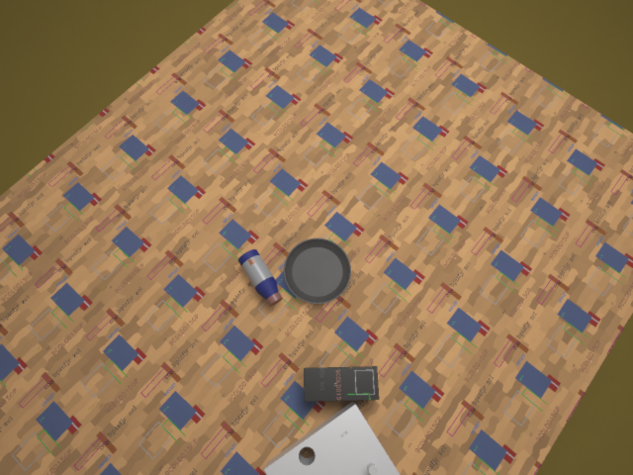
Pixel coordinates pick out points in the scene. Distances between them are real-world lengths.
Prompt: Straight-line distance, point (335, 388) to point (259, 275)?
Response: about 25 centimeters

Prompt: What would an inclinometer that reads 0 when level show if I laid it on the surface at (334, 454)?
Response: about 0°

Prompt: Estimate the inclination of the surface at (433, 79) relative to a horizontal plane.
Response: about 0°

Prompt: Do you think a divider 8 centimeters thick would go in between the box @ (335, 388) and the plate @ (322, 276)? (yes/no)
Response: yes

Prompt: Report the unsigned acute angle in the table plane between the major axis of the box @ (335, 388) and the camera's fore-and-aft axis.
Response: about 87°

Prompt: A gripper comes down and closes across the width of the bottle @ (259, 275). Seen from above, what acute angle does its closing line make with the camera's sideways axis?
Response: about 34°

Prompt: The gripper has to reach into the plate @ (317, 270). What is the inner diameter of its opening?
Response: about 13 centimeters

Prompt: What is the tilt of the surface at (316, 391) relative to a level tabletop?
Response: about 0°

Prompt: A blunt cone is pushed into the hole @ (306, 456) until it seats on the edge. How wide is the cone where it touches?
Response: about 3 centimeters

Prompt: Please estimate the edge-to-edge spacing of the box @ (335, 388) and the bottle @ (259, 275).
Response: about 13 centimeters

